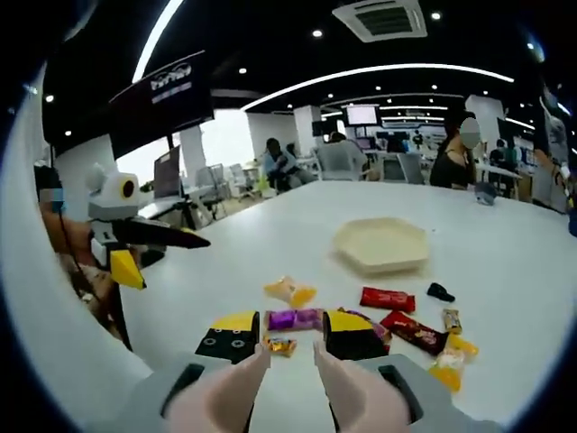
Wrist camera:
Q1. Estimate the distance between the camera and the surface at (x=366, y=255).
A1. 0.352m from the camera.

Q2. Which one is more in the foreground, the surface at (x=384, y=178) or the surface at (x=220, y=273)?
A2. The surface at (x=220, y=273) is closer to the camera.

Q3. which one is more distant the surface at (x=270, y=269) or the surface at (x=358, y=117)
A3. The surface at (x=358, y=117) is farther.

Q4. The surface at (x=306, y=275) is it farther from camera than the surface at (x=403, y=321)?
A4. Yep.

